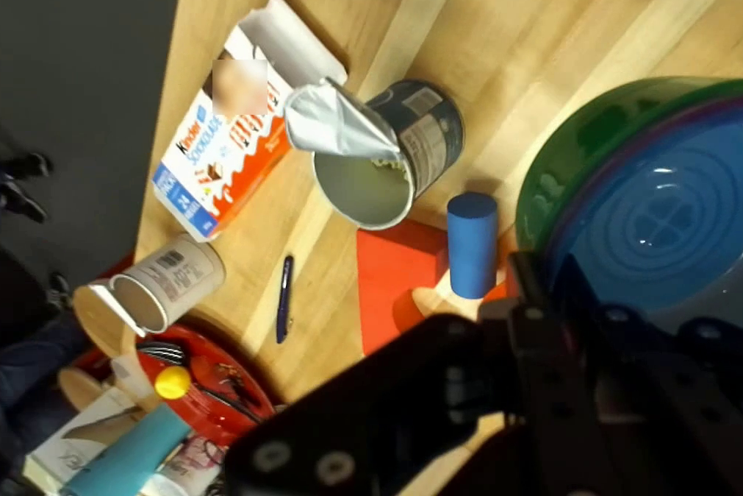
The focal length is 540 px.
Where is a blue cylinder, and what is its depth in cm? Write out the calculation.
Position in the image: (472, 206)
Edge pixels: (472, 192), (472, 298)
Apparent size = 298 - 192 = 106 px
Actual size ≈ 8.4 cm
Depth = focal length · actual size / apparent size = 540 · 8.4 / 106 = 42.8 cm
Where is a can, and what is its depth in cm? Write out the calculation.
Position in the image: (371, 188)
Edge pixels: (336, 208), (448, 98)
Apparent size = √((448 - 336)² + (208 - 98)²) = 157 px
Actual size ≈ 11.2 cm
Depth = focal length · actual size / apparent size = 540 · 11.2 / 157 = 38.5 cm
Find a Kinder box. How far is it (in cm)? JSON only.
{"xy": [228, 147], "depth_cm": 47.6}
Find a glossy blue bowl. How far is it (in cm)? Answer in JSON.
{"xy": [740, 221], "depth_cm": 20.8}
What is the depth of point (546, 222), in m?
0.160
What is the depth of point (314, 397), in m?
0.096
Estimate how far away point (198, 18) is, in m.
0.454
